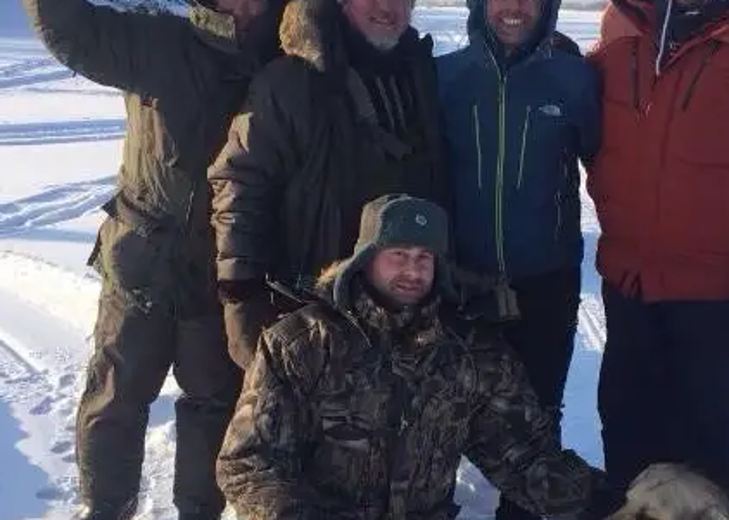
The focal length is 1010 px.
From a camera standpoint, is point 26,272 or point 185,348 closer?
point 185,348

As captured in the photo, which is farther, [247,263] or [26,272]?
[26,272]

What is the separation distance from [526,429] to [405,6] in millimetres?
1306

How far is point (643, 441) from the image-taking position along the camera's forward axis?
330cm

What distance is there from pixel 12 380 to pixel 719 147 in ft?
11.6

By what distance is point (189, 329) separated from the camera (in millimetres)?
3334

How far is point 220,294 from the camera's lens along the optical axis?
3.01 meters

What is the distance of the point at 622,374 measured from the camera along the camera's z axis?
10.8ft

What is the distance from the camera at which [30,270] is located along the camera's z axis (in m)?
6.57

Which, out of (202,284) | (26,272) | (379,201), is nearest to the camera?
(379,201)

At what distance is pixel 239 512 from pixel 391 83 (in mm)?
1289

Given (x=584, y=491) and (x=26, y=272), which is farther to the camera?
(x=26, y=272)

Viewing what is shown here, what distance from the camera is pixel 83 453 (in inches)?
139

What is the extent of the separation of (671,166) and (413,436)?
1087 mm

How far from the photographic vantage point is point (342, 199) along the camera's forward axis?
2968 mm

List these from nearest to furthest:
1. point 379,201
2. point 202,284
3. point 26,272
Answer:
point 379,201, point 202,284, point 26,272

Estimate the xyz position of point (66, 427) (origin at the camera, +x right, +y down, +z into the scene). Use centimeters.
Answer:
(-129, 73, 448)

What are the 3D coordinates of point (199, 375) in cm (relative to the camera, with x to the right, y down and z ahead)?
(-54, 38, 337)

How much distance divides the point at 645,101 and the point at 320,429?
1342mm

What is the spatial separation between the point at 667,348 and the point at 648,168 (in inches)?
23.6

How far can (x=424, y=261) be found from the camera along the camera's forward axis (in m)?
2.71

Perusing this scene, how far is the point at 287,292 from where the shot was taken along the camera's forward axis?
2832 mm

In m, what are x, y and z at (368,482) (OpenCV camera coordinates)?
(0.01, 0.63, 2.82)
